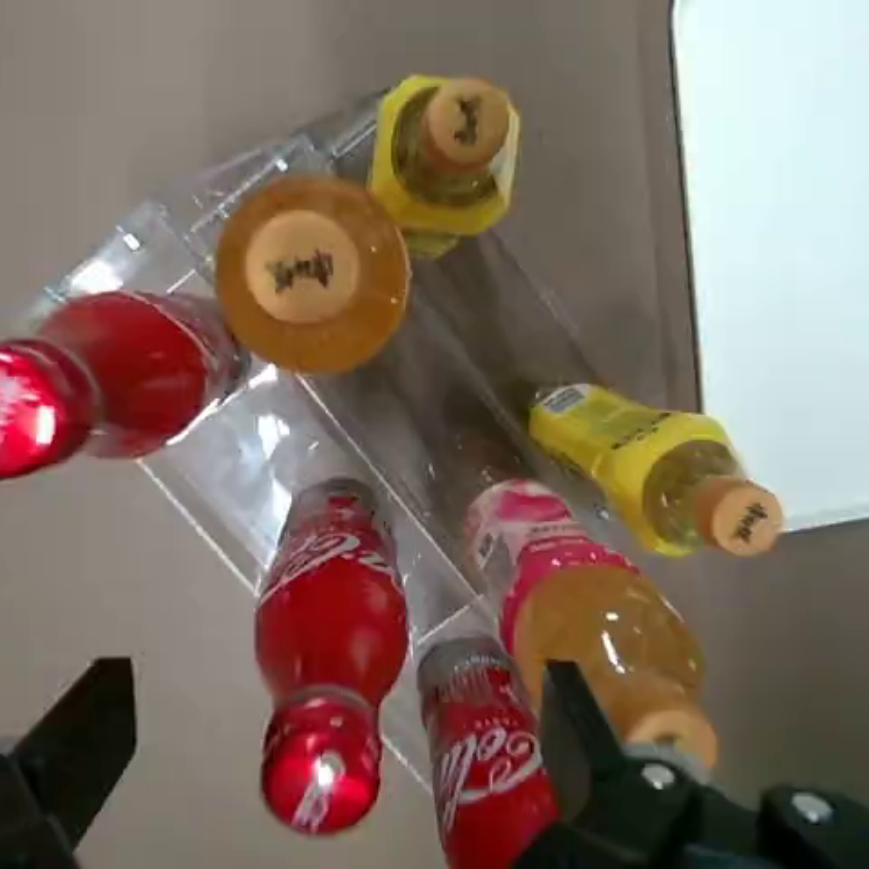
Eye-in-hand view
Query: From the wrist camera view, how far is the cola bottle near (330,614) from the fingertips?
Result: Approximately 5.2 cm.
